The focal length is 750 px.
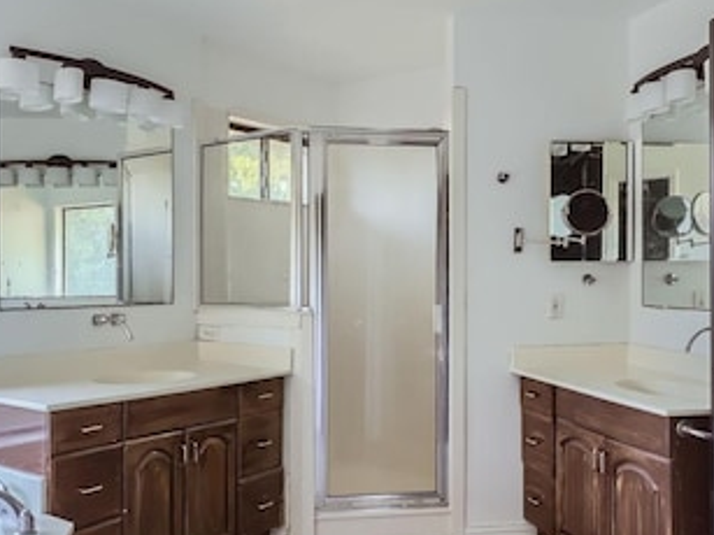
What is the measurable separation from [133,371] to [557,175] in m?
2.21

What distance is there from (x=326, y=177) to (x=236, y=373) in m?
1.03

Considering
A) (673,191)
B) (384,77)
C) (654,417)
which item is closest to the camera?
(654,417)

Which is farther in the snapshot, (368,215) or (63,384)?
(368,215)

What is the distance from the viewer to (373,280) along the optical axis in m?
3.89

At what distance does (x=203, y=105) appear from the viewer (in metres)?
3.85

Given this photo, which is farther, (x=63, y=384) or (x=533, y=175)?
(x=533, y=175)

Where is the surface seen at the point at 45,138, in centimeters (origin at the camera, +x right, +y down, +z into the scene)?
(-133, -55, 315)

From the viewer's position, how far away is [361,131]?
3672 millimetres

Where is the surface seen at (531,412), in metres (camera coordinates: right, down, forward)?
(0.82, 0.68, 3.51)

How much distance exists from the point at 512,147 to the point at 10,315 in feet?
7.81

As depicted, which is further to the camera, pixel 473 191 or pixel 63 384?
pixel 473 191

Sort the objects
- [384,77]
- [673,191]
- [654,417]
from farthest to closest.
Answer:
[384,77] > [673,191] > [654,417]

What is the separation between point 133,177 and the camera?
3505 mm

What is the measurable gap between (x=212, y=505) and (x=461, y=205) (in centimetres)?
178

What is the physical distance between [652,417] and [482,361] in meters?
1.06

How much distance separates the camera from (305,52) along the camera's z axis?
163 inches

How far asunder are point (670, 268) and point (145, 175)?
2.48 m

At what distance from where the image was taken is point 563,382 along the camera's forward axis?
10.5ft

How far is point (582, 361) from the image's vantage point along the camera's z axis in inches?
143

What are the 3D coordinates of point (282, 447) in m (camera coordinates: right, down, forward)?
(-0.36, 0.86, 3.53)

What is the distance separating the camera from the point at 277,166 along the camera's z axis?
3724mm

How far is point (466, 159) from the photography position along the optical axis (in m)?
3.60
